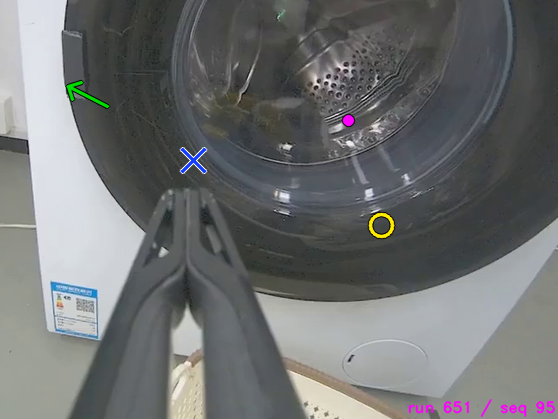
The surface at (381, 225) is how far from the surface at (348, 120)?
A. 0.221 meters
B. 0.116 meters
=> B
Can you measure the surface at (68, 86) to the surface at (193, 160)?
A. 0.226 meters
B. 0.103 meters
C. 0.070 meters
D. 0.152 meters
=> D
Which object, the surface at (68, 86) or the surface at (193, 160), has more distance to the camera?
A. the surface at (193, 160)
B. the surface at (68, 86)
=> A
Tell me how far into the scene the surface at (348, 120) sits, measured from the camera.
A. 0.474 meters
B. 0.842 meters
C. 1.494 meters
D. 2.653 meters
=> A
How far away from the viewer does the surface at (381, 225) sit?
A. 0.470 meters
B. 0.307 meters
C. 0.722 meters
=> A
